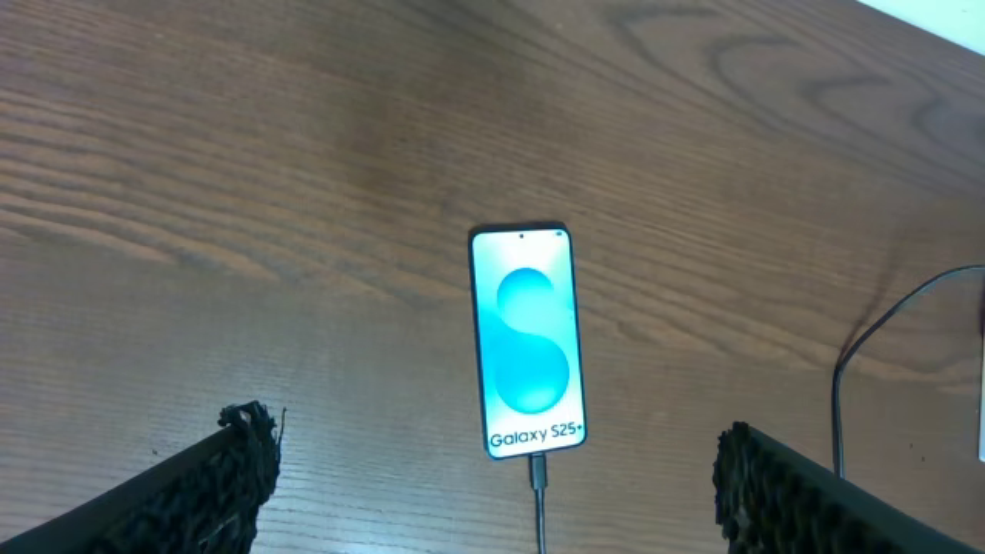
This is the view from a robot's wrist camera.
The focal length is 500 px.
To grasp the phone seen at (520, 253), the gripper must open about 7.5cm.
